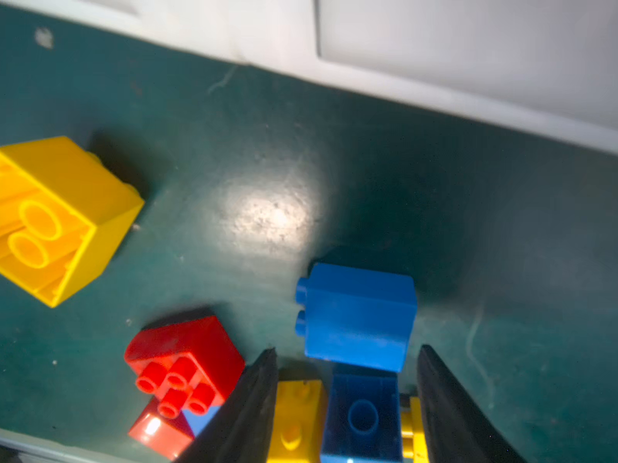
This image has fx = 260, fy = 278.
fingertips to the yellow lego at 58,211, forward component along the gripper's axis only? 0.013 m
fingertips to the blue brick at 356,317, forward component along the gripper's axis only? 0.006 m
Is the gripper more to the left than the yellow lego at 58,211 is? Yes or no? no
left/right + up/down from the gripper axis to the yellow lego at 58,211 left by 0.088 m, up by 0.052 m
